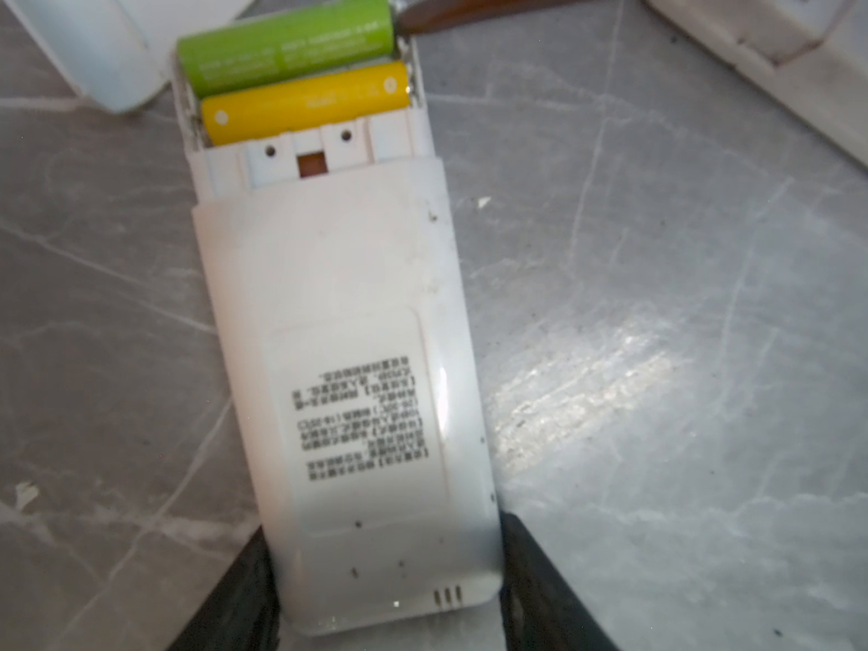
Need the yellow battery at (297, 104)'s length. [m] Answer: 0.043 metres
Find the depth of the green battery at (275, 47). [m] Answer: 0.076 metres
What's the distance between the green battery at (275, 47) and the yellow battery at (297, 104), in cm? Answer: 1.2 centimetres
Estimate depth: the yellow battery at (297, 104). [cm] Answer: 7.6 centimetres
